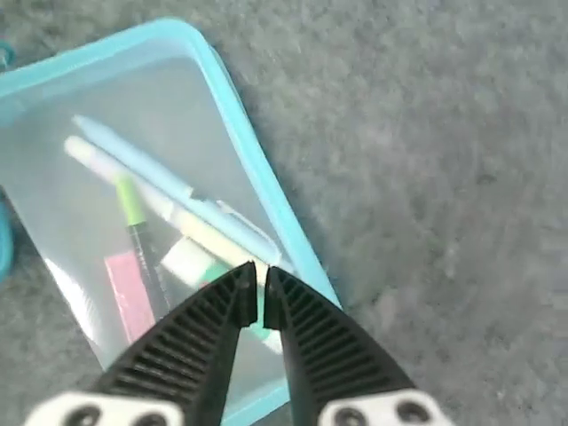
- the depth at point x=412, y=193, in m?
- 0.251 m
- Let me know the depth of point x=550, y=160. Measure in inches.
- 10.4 in
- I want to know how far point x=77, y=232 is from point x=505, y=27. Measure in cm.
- 29.2 cm
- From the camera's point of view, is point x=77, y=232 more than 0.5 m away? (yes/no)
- no
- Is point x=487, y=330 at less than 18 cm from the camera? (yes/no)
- no
